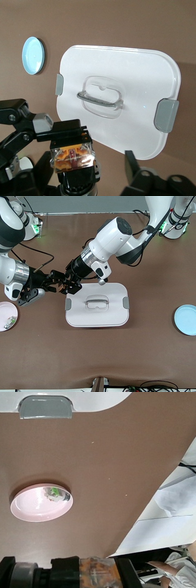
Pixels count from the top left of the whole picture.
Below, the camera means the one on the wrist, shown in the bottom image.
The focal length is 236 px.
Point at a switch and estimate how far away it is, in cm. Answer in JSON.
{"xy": [45, 408], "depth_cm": 27.9}
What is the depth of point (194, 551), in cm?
142.0
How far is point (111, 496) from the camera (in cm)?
77.1
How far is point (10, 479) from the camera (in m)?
0.60
